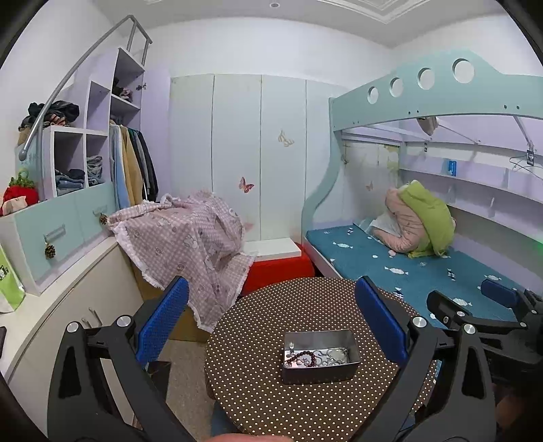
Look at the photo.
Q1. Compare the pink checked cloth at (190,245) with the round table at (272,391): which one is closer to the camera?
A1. The round table.

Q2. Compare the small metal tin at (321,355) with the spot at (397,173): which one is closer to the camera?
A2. The small metal tin at (321,355).

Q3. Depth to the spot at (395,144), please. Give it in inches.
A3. 72.0 inches.

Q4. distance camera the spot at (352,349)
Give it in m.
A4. 0.352 meters.

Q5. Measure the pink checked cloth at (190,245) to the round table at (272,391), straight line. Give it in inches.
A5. 31.1 inches.

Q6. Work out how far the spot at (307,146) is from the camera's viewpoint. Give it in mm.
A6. 1703 millimeters.

